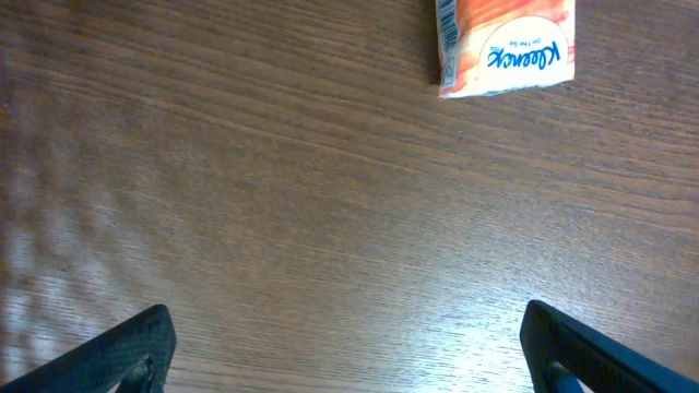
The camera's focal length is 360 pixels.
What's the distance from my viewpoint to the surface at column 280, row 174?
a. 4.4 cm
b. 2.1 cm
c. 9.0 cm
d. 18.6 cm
d
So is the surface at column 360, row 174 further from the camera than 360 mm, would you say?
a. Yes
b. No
b
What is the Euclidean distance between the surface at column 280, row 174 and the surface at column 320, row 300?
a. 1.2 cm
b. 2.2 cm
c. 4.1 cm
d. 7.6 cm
d
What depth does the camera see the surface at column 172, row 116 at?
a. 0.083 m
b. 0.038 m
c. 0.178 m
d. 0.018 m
c
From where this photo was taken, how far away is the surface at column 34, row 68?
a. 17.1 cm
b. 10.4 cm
a
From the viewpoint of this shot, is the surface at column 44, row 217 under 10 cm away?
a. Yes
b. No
b
